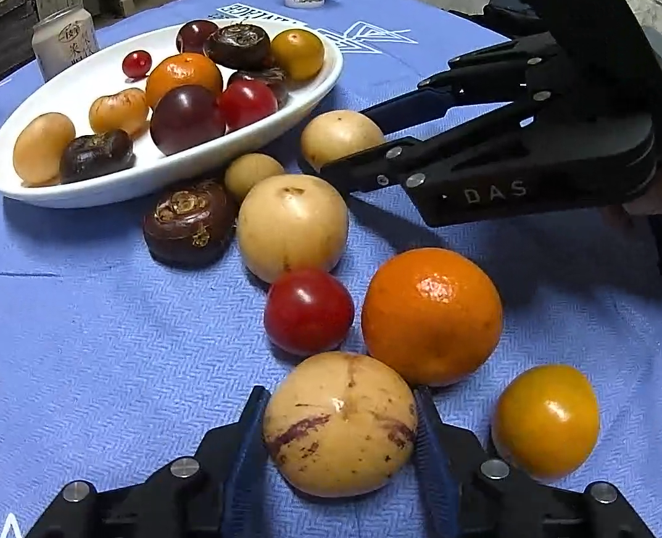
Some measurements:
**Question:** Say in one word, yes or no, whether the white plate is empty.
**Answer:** No

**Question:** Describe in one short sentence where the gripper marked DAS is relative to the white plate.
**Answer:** The gripper marked DAS is to the right of the white plate.

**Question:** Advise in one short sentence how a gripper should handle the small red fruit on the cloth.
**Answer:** Grip it gently around its sides so that its smooth skin isn't crushed and it doesn't roll away.

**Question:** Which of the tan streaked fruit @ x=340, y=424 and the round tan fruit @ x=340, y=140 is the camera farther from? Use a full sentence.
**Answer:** Seen from the camera, of the tan streaked fruit @ x=340, y=424 and the round tan fruit @ x=340, y=140 the further one is the round tan fruit.

